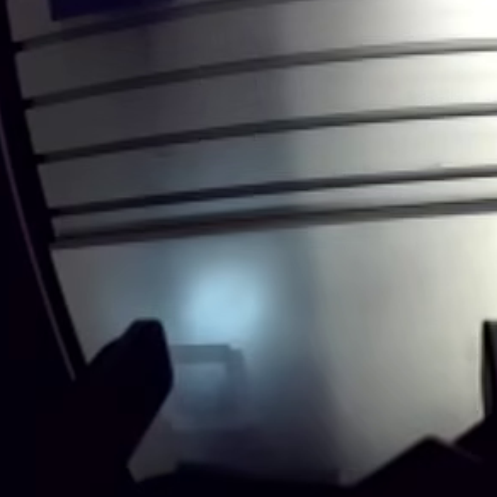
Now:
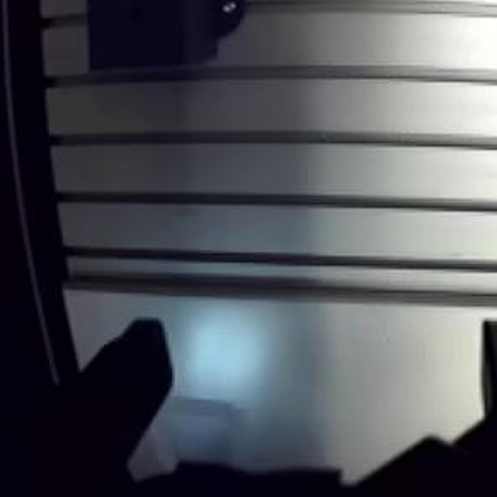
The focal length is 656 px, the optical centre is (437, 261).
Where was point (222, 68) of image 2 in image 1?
[183, 7]
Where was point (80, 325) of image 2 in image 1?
[71, 286]
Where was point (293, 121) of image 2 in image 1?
[259, 48]
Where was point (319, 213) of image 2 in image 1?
[295, 136]
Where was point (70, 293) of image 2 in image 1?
[58, 254]
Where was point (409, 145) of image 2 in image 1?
[378, 57]
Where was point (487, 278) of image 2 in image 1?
[472, 184]
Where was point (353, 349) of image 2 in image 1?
[344, 273]
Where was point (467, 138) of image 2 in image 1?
[434, 44]
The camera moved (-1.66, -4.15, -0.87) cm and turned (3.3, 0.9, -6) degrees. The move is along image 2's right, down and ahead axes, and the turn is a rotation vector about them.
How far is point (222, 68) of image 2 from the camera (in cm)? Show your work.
In image 1: (183, 7)
Lens distortion: too large to triangulate
Depth ~ 46.0 cm
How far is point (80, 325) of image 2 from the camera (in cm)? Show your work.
In image 1: (71, 286)
Lens distortion: too large to triangulate
Depth ~ 52.3 cm
